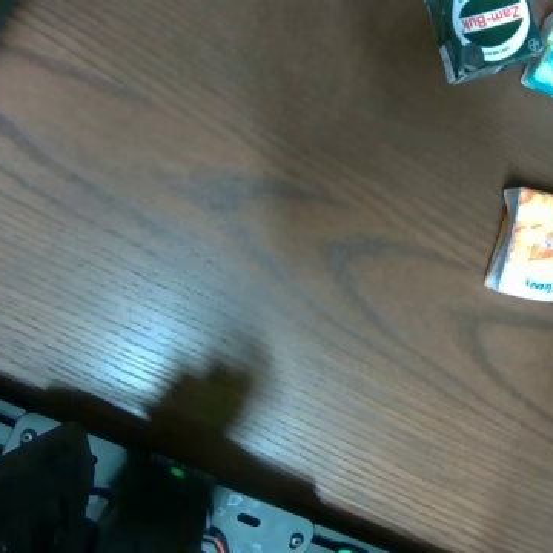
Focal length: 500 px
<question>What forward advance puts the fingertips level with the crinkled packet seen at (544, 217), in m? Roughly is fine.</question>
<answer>0.25</answer>
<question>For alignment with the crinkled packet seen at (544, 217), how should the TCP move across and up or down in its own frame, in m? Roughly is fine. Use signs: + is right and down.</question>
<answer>(+0.15, +0.04)</answer>
